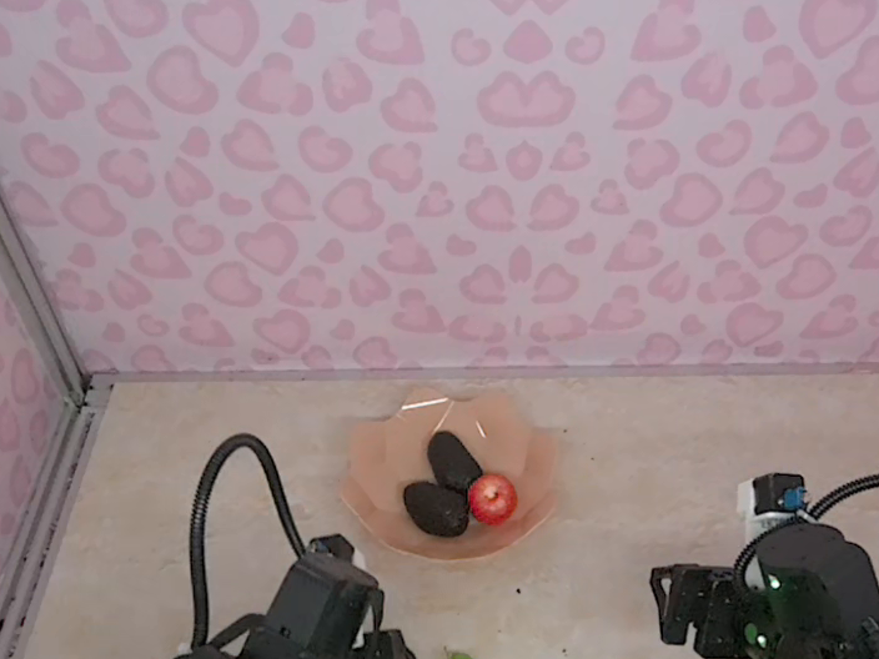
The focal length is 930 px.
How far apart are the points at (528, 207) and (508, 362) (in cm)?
23.9
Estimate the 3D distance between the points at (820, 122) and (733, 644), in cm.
60.4
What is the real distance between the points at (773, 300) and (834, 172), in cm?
18.3
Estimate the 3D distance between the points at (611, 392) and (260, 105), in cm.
54.7
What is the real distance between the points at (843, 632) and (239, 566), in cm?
68.1
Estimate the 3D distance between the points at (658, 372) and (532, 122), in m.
0.401
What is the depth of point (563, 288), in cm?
116.9
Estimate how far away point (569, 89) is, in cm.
97.9
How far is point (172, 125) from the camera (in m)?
1.000
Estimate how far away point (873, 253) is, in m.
1.130
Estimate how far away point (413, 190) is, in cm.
106.6
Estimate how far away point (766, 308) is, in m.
1.203
